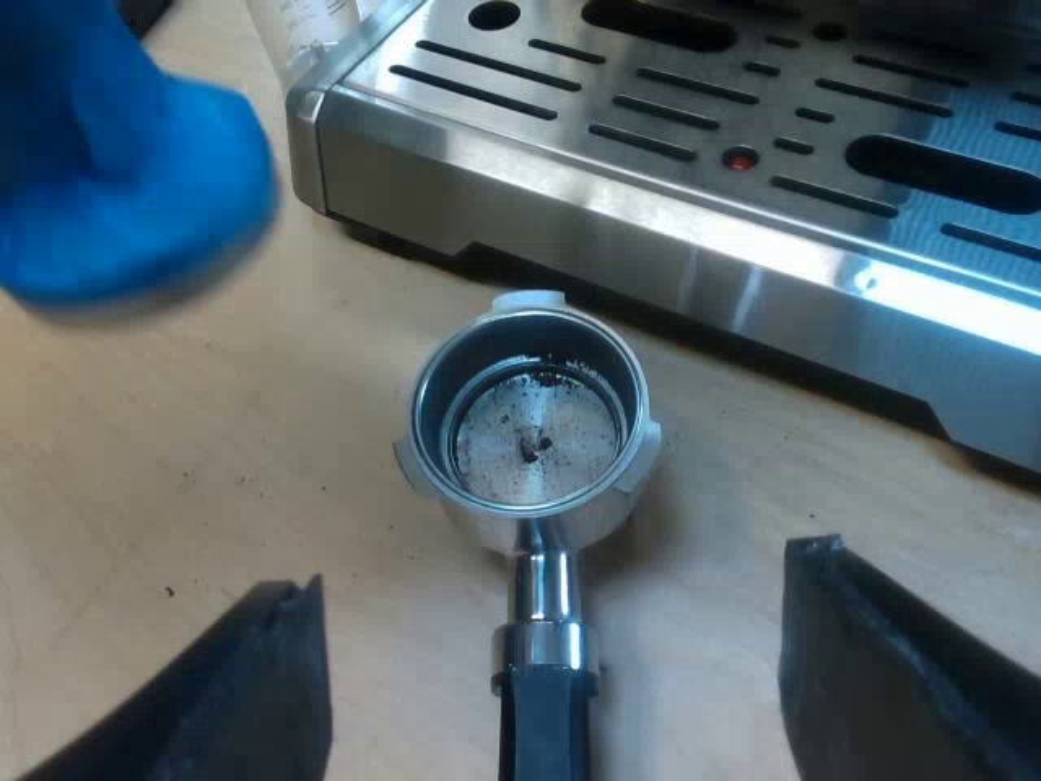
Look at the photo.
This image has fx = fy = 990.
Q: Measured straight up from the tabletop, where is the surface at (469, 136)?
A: Approx. 5.5 cm.
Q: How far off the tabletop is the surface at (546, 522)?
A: Approx. 5.5 cm.
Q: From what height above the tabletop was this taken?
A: Approx. 25.7 cm.
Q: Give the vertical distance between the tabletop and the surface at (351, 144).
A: Approx. 4.8 cm.
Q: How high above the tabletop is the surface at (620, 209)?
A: Approx. 5.2 cm.
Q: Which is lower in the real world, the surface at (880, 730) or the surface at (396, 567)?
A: The surface at (396, 567).
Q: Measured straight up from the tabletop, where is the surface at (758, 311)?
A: Approx. 3.6 cm.
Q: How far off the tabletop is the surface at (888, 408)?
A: Approx. 0.0 cm.
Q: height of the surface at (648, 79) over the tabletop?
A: Approx. 5.6 cm.
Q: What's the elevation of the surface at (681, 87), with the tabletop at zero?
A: Approx. 5.6 cm.
